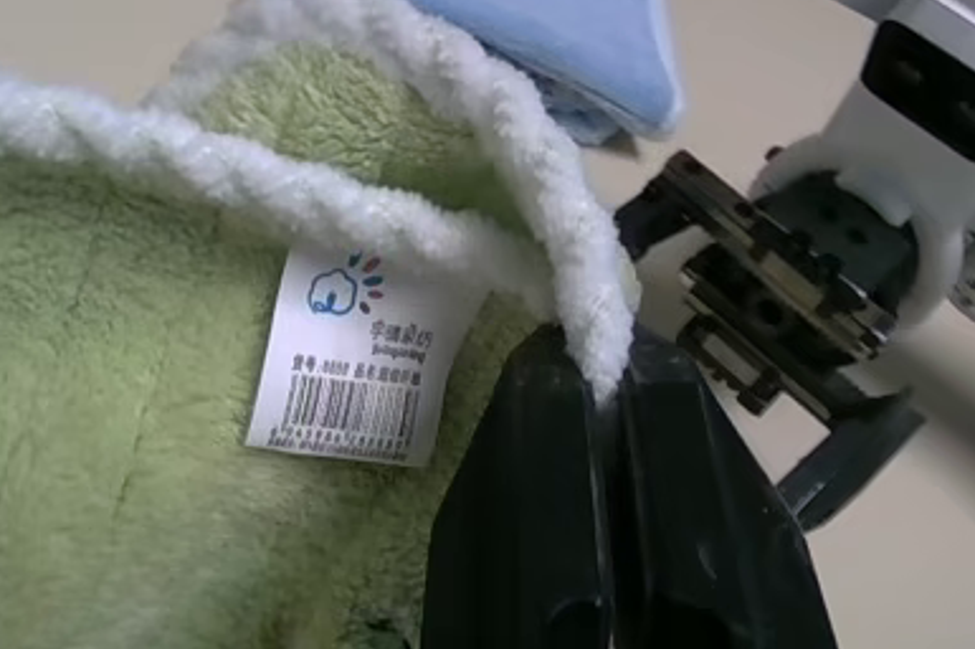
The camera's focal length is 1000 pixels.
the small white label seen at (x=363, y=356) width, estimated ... 0.026 meters.
